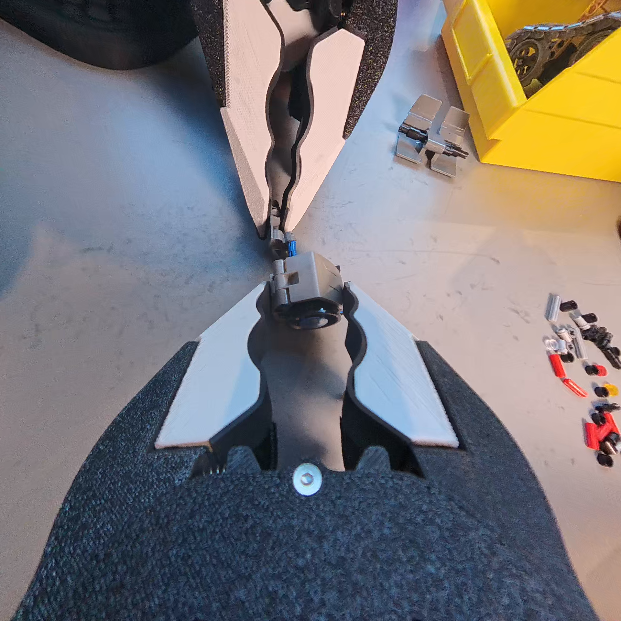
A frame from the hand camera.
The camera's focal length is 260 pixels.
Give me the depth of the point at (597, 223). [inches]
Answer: 9.7 inches
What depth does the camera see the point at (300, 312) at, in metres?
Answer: 0.130 metres
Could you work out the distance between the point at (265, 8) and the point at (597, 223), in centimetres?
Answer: 32.3 centimetres
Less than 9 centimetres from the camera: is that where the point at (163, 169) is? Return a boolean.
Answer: false
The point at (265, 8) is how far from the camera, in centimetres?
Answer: 11.1 centimetres
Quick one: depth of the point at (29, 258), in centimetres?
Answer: 14.1 centimetres
